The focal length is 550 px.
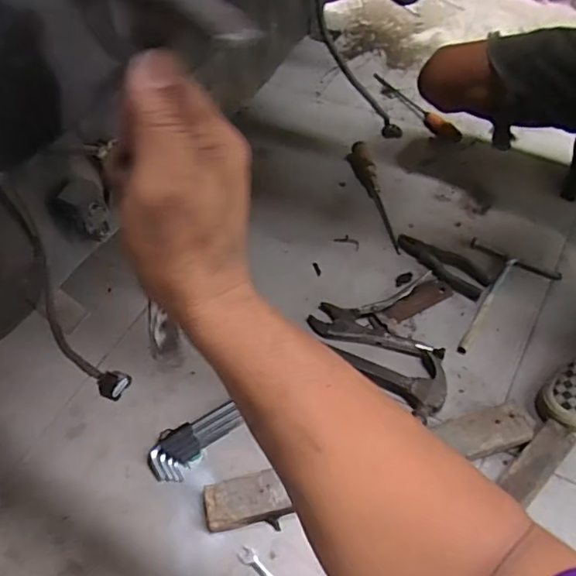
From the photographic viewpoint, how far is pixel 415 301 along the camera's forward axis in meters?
0.91

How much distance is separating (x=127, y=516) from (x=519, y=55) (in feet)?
2.98

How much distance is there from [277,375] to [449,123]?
96.9cm

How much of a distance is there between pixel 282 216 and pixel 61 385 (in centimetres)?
48.7

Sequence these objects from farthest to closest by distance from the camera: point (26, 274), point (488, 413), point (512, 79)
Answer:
point (512, 79), point (488, 413), point (26, 274)

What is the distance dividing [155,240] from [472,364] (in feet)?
2.31

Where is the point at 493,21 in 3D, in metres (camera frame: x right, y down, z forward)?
(0.487, -0.633, 1.294)

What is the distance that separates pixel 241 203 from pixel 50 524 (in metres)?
0.69

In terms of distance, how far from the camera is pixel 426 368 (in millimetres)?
822

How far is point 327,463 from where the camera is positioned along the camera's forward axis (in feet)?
0.87

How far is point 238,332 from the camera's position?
0.887 ft

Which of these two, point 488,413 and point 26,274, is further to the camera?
point 488,413

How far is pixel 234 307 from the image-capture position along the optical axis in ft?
0.90

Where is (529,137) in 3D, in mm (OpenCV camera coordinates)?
(486, -303, 1099)

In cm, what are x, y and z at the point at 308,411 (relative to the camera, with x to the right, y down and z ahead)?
(1.0, 6.1, 26.9)

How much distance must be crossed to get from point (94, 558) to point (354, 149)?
0.84m

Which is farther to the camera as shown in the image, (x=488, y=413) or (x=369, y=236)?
(x=369, y=236)

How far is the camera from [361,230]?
1005 mm

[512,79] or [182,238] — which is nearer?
[182,238]

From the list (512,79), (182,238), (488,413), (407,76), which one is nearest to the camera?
(182,238)

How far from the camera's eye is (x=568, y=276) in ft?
2.95

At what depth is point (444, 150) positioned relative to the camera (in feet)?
3.61

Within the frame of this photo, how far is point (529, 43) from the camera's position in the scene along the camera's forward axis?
84.9 cm
